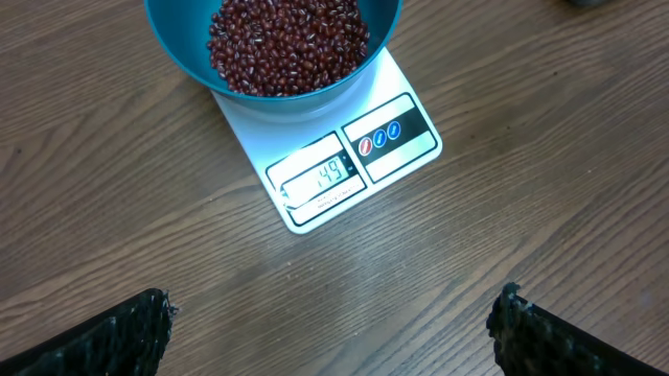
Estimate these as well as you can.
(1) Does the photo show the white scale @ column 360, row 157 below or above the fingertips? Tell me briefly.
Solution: The white scale @ column 360, row 157 appears above the fingertips in the photo.
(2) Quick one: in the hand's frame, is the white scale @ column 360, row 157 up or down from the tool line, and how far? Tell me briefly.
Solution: Go 3.1 centimetres down.
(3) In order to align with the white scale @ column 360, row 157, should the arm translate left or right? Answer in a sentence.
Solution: To line up with the white scale @ column 360, row 157, the gripper must shift right.
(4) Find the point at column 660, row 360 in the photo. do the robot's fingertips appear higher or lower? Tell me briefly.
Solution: In the photo, the robot's fingertips appear higher than the point at column 660, row 360.
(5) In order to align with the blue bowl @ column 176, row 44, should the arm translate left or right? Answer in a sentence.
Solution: To line up with the blue bowl @ column 176, row 44, the gripper must shift left.
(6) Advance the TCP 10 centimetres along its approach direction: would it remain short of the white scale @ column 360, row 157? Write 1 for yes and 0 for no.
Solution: 1
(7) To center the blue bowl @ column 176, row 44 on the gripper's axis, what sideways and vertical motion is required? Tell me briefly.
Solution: The gripper should go 10.7 centimetres left and 6.0 centimetres up.
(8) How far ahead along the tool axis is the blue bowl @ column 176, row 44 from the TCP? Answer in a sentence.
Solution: Depth-wise, along the approach, the blue bowl @ column 176, row 44 lies in front of the fingers by 17.5 centimetres.
